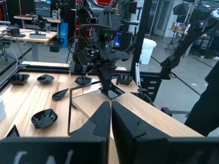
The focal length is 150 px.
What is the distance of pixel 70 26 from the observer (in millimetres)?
4098

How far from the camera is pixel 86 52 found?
426 millimetres

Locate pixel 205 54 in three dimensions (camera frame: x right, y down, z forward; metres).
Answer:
(3.109, -0.886, 5.052)

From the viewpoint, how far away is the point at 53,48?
2109 millimetres

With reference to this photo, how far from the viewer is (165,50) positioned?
181.16 inches

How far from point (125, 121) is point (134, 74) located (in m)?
0.90

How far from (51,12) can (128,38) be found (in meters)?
2.07

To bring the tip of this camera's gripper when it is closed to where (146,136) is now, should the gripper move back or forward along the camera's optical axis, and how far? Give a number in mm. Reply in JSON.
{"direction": "back", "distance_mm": 52}

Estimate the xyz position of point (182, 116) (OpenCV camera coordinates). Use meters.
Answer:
(1.012, 0.488, 2.133)

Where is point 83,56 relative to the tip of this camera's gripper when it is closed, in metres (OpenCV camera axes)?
(-0.079, -0.096, 0.329)

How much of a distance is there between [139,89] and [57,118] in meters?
0.48

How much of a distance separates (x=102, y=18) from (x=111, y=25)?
0.105 ft

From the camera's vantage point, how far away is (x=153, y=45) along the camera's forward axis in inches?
138.78

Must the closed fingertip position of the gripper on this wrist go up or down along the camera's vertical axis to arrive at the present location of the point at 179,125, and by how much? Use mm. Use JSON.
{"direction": "down", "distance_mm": 93}

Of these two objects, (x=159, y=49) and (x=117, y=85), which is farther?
(x=159, y=49)

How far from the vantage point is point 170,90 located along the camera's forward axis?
278.3 centimetres

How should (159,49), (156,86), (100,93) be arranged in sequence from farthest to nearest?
(159,49)
(156,86)
(100,93)

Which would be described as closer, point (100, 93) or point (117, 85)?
point (100, 93)

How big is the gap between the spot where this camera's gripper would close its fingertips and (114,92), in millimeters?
383

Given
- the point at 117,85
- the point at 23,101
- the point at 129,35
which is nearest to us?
the point at 23,101

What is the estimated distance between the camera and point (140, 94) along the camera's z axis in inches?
29.86

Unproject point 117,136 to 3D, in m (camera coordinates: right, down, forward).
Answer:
(0.004, 0.032, 0.086)

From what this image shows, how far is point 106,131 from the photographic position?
63 millimetres

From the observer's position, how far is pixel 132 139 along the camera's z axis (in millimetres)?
61

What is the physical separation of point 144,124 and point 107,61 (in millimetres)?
398

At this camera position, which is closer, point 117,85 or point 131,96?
point 131,96

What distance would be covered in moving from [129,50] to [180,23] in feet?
15.64
